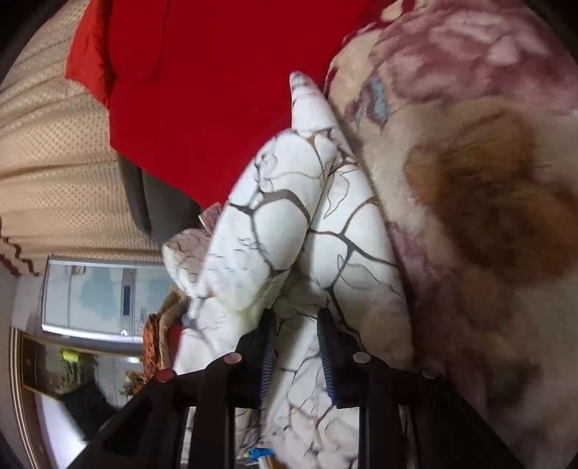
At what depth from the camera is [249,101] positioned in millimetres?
256

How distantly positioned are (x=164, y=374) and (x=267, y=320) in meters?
0.054

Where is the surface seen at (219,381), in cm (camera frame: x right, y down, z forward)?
(-2.4, 4.8, 6.1)

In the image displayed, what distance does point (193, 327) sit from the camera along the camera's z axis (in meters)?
0.106

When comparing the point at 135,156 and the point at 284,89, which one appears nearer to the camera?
the point at 284,89

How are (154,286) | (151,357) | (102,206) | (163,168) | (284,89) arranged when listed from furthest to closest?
(154,286) → (102,206) → (151,357) → (163,168) → (284,89)

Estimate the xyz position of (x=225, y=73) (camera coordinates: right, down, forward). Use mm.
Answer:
(-84, -216, 237)

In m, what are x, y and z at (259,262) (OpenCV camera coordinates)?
(-0.014, 0.013, 0.107)

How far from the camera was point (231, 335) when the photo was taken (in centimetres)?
10.0

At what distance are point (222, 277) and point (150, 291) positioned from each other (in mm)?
1244

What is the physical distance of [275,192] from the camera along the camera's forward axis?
11.1cm

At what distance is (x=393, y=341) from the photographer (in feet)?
0.272

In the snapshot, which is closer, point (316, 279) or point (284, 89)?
point (316, 279)

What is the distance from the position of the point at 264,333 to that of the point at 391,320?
0.056 m

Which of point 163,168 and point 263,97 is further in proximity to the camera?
point 163,168

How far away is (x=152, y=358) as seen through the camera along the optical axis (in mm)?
636

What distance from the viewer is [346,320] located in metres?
0.097

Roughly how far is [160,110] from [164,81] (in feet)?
0.196

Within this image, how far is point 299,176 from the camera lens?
11.0 centimetres

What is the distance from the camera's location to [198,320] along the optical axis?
0.351 ft

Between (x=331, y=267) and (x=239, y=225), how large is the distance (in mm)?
50

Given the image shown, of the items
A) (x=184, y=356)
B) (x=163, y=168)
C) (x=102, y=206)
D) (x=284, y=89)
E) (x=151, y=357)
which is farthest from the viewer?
(x=102, y=206)

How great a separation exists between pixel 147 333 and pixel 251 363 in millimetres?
858
